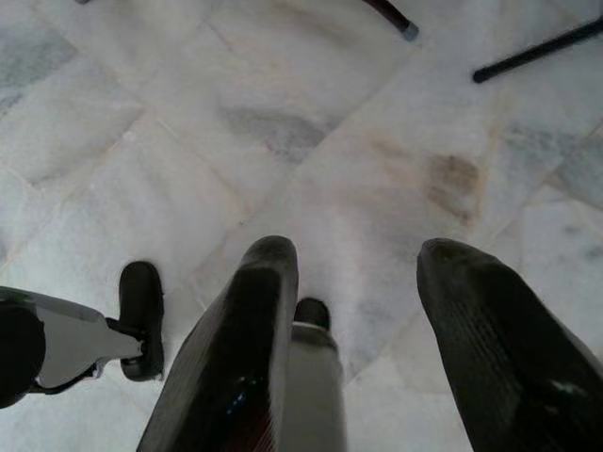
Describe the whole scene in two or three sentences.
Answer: The camera looks down past two dark gripper fingers. Parts of what looks like a wheeled base, grey with black wheels, show at the lower left and bottom. A few thin dark legs come in from the top edge and the upper right.
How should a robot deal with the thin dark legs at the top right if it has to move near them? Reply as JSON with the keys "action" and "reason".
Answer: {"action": "move slowly and steer around them without touching", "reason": "they look like the legs of a piece of furniture, which could be bumped or shifted"}
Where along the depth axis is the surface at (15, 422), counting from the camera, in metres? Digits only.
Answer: 0.65
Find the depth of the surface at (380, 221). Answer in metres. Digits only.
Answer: 0.65
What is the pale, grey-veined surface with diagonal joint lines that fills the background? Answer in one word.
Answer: Floor
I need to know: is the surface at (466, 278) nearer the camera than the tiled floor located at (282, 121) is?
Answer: Yep.
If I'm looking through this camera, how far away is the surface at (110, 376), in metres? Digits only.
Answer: 0.65
